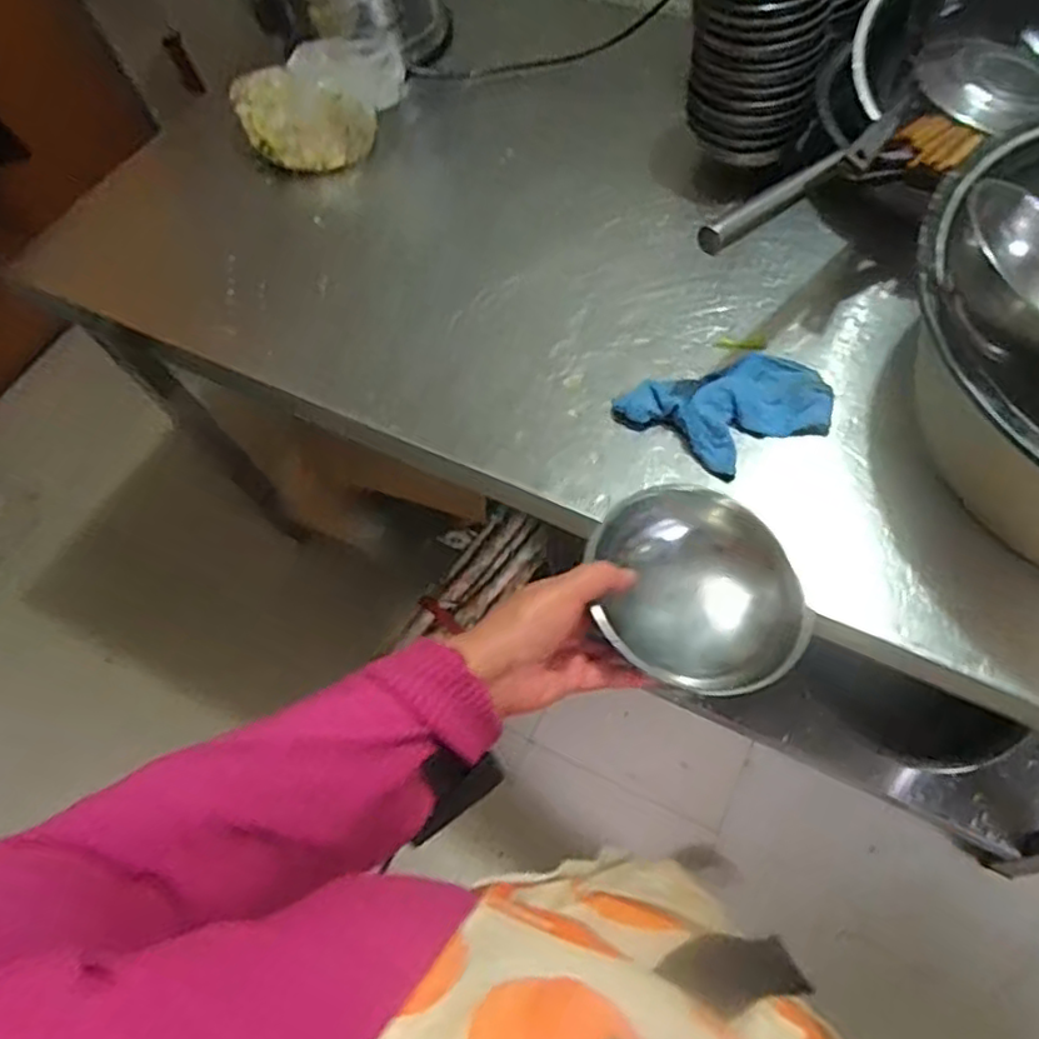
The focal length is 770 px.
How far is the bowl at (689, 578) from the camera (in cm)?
57.8
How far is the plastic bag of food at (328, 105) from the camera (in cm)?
100.2
